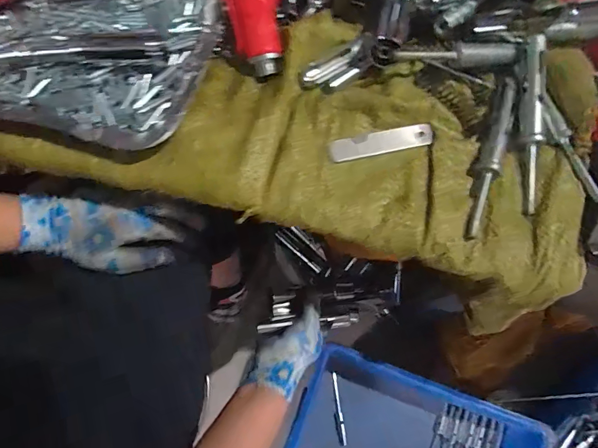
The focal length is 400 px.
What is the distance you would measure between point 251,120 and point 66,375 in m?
0.280

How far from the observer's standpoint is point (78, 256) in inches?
14.60

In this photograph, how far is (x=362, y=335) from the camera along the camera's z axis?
86.3 centimetres

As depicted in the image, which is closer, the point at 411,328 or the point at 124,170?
the point at 124,170

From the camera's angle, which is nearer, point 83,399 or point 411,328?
point 83,399

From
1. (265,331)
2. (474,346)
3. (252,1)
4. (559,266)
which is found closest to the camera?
(559,266)

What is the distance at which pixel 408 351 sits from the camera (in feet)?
2.754

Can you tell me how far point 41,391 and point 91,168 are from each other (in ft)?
0.647

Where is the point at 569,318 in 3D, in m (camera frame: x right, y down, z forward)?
(0.508, 0.179, 0.759)

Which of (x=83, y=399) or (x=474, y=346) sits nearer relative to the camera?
(x=83, y=399)

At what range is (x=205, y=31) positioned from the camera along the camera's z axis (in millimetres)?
349

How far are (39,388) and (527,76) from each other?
481 millimetres

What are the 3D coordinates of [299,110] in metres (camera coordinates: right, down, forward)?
(0.000, -0.094, 0.338)

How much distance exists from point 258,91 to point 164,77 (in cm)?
7.8

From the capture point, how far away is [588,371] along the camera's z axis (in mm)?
767

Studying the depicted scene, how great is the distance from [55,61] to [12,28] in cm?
6.8

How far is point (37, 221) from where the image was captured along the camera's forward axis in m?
0.365

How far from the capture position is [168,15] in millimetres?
354

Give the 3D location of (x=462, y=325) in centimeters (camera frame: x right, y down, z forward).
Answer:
(32.6, 20.4, 80.2)

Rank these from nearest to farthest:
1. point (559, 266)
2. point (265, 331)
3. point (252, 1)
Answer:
point (559, 266), point (252, 1), point (265, 331)

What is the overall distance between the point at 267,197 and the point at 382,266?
0.521 m

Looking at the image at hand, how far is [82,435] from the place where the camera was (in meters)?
0.341

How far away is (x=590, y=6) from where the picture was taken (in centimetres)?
32.3
